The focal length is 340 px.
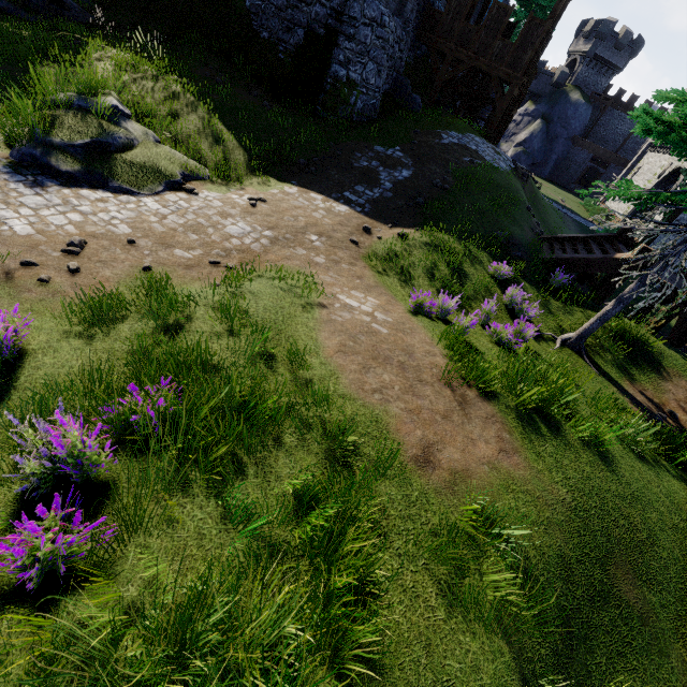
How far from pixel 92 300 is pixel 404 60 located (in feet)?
64.6

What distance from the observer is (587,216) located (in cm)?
3644

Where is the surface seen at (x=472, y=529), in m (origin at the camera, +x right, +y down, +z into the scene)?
(1.42, 2.04, 3.77)

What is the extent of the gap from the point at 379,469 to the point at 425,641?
1564mm

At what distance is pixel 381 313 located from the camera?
23.4ft

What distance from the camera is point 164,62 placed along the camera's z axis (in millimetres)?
13781

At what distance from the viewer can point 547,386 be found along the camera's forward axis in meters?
6.03

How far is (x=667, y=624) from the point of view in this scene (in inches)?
175

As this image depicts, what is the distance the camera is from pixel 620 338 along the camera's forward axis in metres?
9.46

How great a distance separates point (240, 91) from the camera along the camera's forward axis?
14453mm

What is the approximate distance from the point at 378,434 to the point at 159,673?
294 cm

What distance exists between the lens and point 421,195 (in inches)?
484

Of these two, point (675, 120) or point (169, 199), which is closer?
point (675, 120)

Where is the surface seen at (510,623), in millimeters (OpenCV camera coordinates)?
(1552, 2600, 3193)

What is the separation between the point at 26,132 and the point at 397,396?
34.0 feet

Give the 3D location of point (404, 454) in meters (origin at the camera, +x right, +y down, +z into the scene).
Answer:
(0.76, 1.39, 4.30)

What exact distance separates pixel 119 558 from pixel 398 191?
12647mm

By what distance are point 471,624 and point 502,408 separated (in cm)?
318

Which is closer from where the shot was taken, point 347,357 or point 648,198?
point 347,357

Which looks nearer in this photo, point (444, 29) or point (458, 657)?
point (458, 657)

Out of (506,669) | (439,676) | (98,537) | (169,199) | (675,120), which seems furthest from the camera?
(169,199)

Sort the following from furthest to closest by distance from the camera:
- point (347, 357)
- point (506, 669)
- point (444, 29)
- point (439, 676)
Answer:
point (444, 29), point (347, 357), point (506, 669), point (439, 676)

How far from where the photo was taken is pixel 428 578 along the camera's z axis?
336 centimetres
